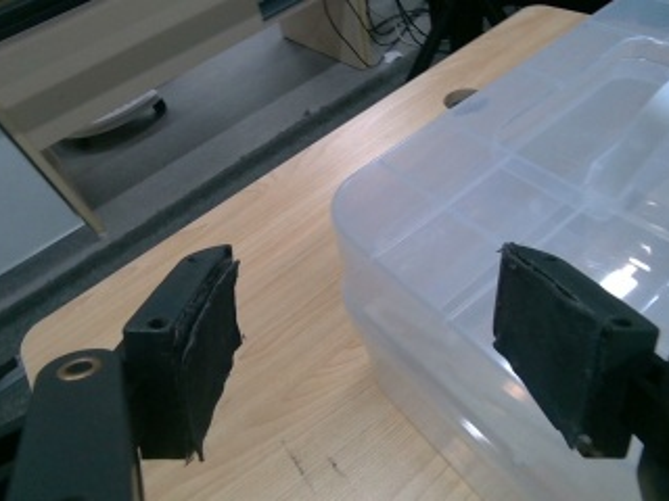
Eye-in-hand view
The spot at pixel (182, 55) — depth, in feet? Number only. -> 4.3
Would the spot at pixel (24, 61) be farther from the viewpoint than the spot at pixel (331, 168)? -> Yes
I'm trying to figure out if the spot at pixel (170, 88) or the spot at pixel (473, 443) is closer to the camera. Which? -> spot at pixel (473, 443)
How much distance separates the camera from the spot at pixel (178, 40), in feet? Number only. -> 4.2
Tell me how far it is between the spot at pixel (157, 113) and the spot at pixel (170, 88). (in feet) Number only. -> 0.6
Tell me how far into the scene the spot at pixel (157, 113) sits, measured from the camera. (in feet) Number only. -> 6.1
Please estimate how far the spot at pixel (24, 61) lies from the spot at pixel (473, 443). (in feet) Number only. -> 4.4
